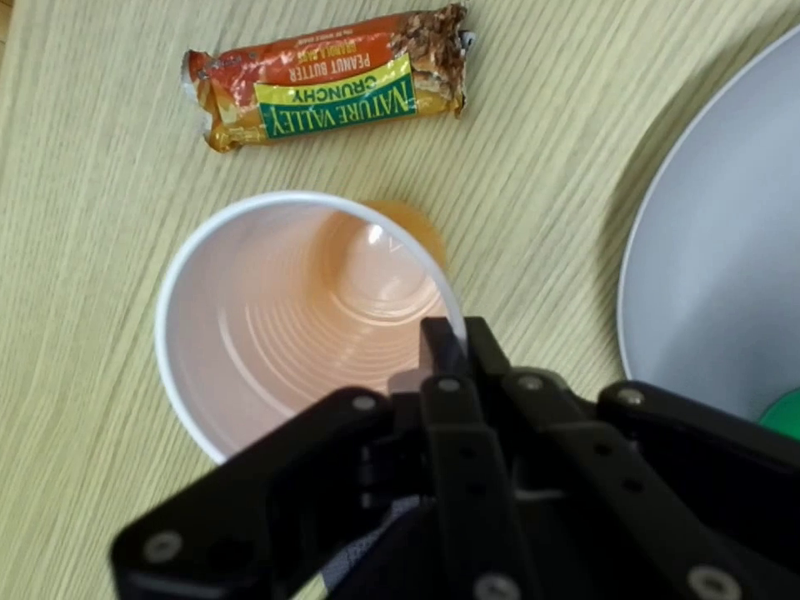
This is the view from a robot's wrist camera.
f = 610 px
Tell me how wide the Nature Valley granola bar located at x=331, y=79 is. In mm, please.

41

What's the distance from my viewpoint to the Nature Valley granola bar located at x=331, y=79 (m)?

0.261

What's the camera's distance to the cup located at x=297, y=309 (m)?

0.245

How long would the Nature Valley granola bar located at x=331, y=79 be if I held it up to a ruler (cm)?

11.8

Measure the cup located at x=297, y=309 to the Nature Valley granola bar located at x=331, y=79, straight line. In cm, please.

10.0

